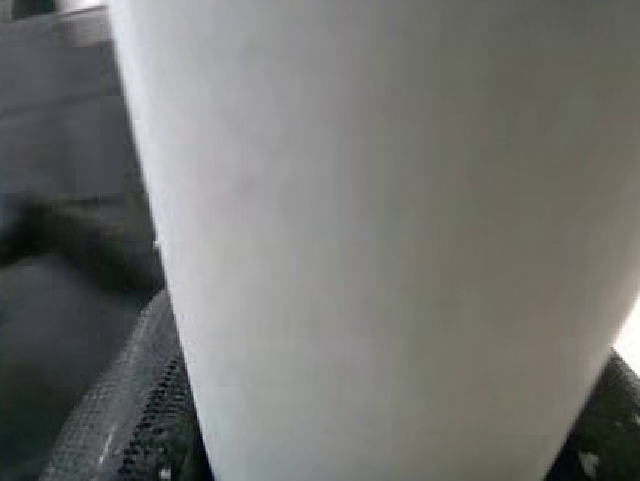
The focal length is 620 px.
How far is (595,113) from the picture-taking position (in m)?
0.04

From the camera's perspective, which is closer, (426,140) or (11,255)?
(426,140)

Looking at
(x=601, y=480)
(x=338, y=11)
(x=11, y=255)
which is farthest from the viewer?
(x=11, y=255)

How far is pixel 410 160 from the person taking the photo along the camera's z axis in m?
0.04

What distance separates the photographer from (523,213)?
46 mm

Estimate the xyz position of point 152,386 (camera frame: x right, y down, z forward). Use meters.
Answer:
(-0.017, 0.015, 0.063)

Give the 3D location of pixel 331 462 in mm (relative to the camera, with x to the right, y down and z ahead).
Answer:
(1, 19, 54)

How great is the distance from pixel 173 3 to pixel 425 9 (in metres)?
0.02

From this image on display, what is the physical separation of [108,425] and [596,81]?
5.2cm

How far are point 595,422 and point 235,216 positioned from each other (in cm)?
4.2

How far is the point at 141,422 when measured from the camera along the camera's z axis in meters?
0.06

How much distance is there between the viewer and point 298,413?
0.174ft

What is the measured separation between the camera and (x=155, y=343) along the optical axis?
68 mm

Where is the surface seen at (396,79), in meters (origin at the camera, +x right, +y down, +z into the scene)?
(0.005, -0.010, 0.040)

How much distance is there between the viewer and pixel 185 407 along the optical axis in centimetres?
6.3

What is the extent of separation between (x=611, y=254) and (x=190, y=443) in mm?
42

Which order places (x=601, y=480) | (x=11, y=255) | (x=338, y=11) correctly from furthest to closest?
(x=11, y=255) > (x=601, y=480) > (x=338, y=11)

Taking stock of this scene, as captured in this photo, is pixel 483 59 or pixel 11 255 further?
pixel 11 255

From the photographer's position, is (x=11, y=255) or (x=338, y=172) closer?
(x=338, y=172)

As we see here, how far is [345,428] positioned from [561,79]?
1.28 inches

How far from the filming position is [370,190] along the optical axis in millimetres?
44

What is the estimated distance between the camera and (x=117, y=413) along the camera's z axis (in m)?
0.06
